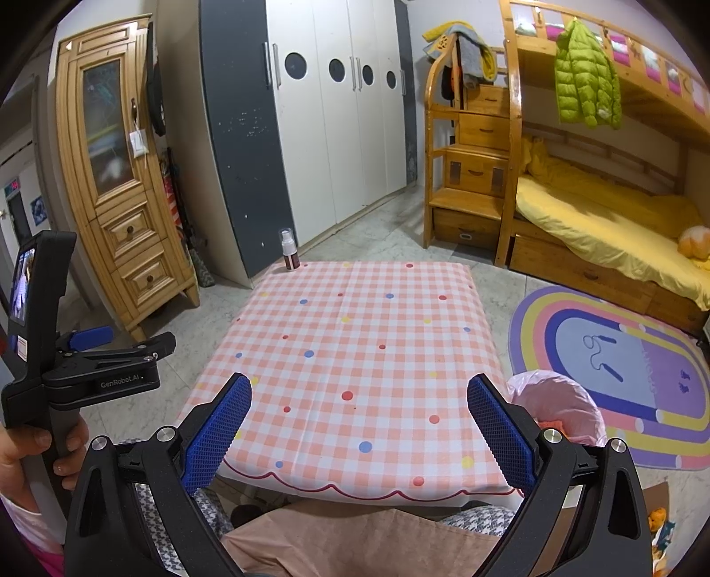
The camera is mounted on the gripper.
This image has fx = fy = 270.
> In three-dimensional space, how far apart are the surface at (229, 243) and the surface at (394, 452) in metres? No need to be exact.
1.2
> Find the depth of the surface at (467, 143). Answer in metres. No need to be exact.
1.6
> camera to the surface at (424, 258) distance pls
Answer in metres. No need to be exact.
1.5
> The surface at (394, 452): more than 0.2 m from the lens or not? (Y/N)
Y
